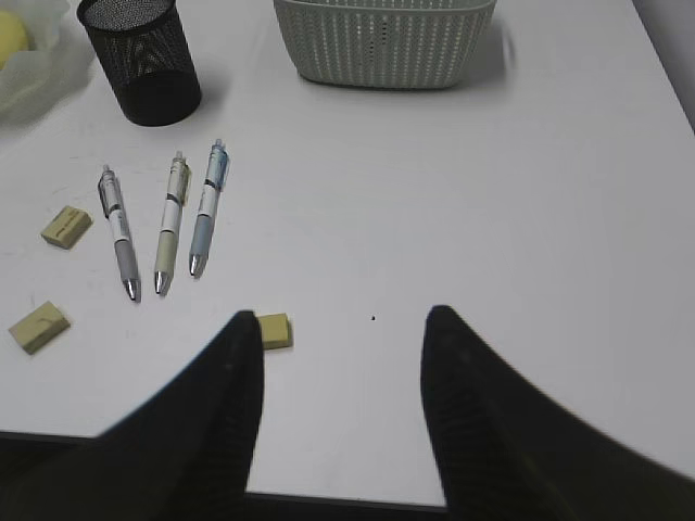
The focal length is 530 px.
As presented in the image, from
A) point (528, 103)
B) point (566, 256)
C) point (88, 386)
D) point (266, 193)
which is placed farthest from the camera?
point (528, 103)

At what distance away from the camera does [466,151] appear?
18.63 inches

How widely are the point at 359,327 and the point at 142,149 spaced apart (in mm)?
268

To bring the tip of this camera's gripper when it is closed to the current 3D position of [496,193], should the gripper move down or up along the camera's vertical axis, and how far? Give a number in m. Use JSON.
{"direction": "up", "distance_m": 0.064}

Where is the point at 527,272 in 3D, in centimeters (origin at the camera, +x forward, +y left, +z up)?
(39.6, -13.1, -2.4)

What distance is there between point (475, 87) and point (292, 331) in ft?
1.018

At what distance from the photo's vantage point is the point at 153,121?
1.644 feet

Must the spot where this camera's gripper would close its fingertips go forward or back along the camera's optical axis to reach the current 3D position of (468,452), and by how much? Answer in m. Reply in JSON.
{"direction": "back", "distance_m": 0.034}

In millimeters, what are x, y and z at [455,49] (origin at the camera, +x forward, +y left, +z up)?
(481, -95, 172)

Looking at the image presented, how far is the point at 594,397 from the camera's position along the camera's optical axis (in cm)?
34.0

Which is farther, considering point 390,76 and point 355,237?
point 390,76

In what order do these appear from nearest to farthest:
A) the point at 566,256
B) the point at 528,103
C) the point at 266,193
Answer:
1. the point at 566,256
2. the point at 266,193
3. the point at 528,103

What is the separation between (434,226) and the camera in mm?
424

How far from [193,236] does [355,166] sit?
14.9 centimetres

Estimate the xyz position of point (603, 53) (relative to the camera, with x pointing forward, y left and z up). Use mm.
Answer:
(551, -260, 192)

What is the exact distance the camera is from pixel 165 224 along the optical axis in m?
0.426

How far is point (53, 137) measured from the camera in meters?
0.498

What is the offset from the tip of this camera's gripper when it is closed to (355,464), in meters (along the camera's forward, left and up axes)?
(0.200, -0.005, -0.109)

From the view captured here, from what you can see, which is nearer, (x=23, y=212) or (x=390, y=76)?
(x=23, y=212)

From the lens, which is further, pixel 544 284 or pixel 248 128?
pixel 248 128

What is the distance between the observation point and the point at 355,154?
0.475 m

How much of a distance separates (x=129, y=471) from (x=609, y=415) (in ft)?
1.111

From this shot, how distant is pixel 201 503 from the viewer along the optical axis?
7.3 cm

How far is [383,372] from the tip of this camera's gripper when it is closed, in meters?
0.241

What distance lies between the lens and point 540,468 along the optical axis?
6.4 centimetres

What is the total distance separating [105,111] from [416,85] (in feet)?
0.989

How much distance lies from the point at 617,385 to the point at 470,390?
0.308m
